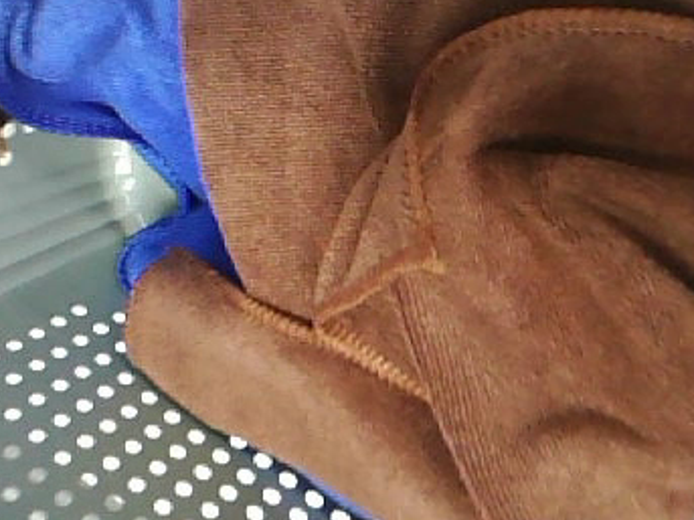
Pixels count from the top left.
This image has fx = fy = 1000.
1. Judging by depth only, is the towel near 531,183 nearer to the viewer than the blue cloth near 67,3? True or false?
True.
